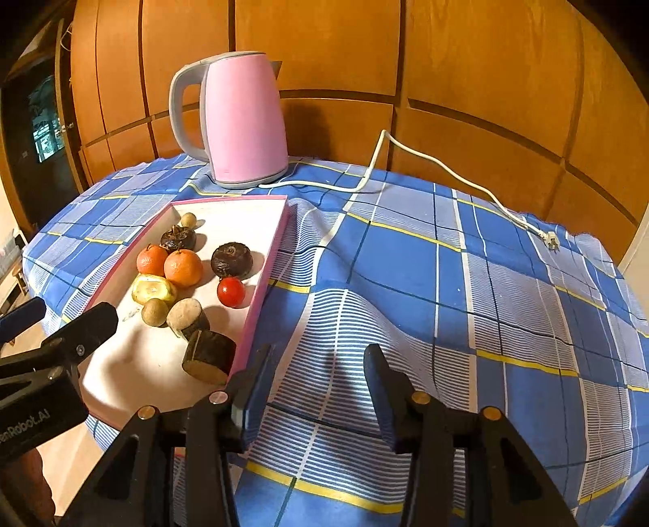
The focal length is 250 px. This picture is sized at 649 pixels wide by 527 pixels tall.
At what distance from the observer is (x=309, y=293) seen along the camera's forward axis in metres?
0.22

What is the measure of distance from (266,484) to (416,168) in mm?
549

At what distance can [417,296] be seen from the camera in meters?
0.24

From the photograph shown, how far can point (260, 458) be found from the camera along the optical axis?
118 mm

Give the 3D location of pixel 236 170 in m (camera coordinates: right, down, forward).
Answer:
(-0.144, -0.157, 0.377)

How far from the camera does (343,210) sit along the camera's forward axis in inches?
13.37

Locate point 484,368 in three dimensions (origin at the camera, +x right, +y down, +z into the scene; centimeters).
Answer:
(14.3, 8.9, 17.4)

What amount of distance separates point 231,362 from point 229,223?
0.22 meters

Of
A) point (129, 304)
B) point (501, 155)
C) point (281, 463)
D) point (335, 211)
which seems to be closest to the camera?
point (281, 463)

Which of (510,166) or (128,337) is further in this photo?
(510,166)

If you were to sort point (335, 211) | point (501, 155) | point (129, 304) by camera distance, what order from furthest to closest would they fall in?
point (501, 155), point (335, 211), point (129, 304)

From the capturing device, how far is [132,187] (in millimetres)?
491

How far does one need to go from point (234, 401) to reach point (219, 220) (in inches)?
11.73

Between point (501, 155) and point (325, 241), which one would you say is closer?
point (325, 241)

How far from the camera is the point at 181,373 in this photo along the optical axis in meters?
0.16

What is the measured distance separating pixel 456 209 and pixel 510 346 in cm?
26.1

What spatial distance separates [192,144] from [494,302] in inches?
19.79

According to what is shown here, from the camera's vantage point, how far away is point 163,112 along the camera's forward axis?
1.818 feet

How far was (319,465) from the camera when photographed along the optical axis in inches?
4.62

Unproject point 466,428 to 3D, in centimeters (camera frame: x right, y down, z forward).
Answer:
(4.8, 5.3, 5.9)

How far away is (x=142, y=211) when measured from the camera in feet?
1.22

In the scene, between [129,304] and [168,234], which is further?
[168,234]

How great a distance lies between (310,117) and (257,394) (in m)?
0.54
